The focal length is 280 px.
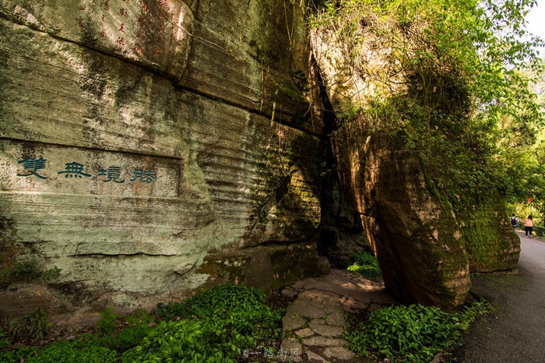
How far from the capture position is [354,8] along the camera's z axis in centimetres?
562

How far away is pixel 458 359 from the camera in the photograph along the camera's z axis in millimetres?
3055

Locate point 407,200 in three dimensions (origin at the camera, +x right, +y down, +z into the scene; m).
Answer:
(2.13, 0.30, 4.35)

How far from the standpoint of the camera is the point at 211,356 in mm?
2934

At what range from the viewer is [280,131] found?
577 centimetres

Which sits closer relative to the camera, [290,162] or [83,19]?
[83,19]

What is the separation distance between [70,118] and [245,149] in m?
2.67

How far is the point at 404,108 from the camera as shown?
16.1 feet

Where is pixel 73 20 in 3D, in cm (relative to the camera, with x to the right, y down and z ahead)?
(-246, -199, 341)

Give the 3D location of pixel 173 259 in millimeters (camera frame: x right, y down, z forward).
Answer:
(-1532, 1207, 4254)

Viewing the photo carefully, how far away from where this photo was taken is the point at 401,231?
448 cm

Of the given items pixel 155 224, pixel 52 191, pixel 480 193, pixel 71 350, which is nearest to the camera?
pixel 71 350

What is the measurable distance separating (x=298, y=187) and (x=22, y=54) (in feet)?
16.0

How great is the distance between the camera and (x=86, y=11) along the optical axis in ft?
11.4

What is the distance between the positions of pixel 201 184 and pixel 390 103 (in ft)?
11.9

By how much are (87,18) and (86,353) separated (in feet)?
12.9

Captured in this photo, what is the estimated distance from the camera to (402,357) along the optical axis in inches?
132

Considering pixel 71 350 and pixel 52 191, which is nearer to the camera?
pixel 71 350

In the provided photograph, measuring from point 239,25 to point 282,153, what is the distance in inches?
99.4

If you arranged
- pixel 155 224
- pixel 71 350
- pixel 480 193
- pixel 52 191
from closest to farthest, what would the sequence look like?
pixel 71 350
pixel 52 191
pixel 155 224
pixel 480 193

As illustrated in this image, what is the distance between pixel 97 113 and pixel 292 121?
363 centimetres

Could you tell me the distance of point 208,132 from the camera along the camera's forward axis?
470 centimetres

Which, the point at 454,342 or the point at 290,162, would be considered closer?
the point at 454,342
